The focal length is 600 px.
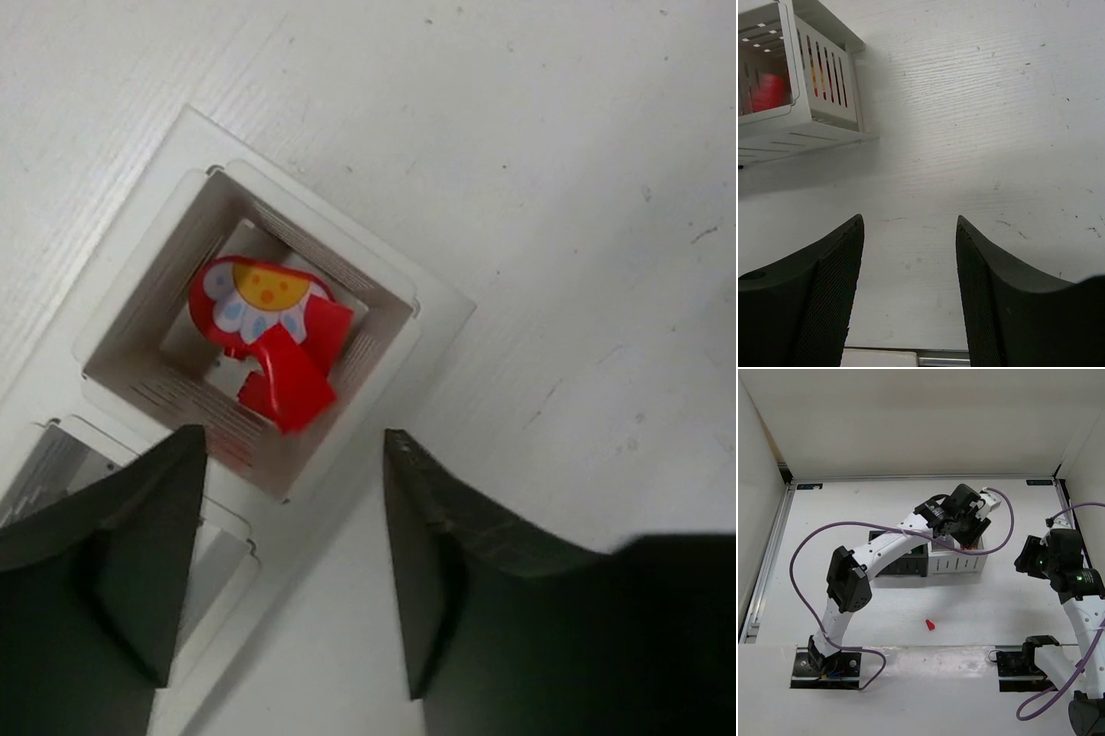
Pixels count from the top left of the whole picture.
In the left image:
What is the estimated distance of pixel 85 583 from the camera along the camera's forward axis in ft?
0.23

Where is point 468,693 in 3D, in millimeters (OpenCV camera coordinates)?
(11, 37, 69)

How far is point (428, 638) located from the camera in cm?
8.6

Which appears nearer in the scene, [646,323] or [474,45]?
[474,45]

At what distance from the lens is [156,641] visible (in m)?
0.10

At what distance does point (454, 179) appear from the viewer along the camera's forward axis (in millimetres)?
313

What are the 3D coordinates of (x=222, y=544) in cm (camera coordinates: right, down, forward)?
(-5.2, 6.4, 21.3)

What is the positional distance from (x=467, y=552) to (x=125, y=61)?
30.3 centimetres

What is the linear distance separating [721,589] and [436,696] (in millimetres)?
58

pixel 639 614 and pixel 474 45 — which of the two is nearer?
pixel 639 614

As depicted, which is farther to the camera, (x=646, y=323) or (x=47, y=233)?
(x=646, y=323)

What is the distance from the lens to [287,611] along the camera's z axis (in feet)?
1.08

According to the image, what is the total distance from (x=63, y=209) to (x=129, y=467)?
0.760 ft

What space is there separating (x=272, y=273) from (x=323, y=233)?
76mm

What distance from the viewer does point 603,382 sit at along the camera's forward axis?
33.7 centimetres

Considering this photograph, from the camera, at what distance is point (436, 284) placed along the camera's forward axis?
0.19 m

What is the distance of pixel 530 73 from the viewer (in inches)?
12.29
